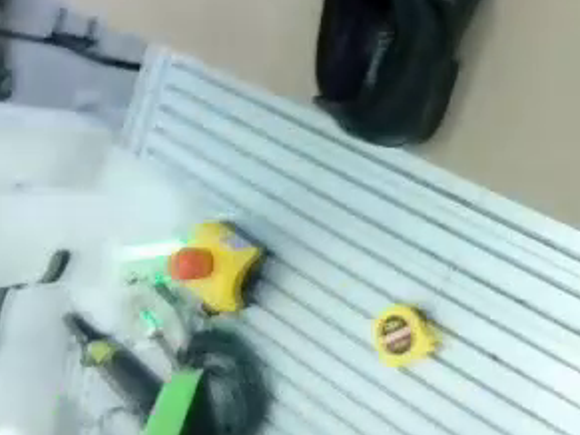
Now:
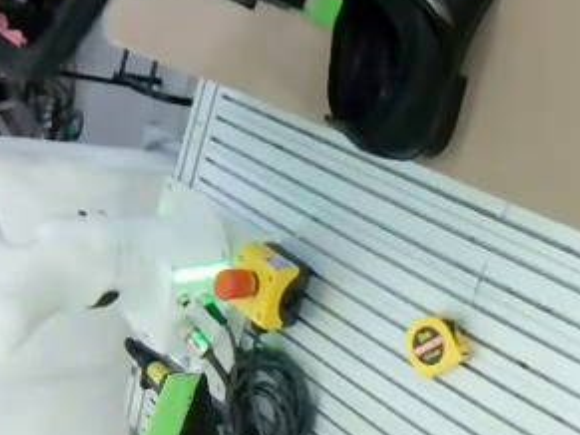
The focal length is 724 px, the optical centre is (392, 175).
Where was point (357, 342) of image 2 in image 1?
[317, 328]
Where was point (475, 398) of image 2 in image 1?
[444, 390]
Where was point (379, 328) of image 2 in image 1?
[342, 314]
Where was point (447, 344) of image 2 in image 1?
[416, 334]
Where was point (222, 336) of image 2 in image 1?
[171, 316]
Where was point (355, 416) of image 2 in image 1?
[315, 404]
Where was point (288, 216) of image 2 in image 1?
[243, 193]
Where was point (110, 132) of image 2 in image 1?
[43, 93]
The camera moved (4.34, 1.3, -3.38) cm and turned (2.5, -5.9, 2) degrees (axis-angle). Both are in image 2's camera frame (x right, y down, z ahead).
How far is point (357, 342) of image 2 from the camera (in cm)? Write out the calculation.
Same point in image 1: (317, 328)
Lens distortion: small
With the camera's turn undone = (317, 328) rotated by (-2.5, 5.9, -2) degrees = (397, 362)
Disparity in x = 397 - 357 = 40 px
Pixels from centre = 397 - 392 = 5 px
Depth = (focal length × move right - pixels from centre × move ahead) / disparity = (724 × 4.34 - 5 × (-3.38)) / 40 = (3142.16 - (-16.9)) / 40 = 3159.06 / 40 = 79.0 cm
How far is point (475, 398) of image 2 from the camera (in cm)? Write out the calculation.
Same point in image 1: (444, 390)
Lens distortion: too large to triangulate
Estimated depth ≈ 70.3 cm
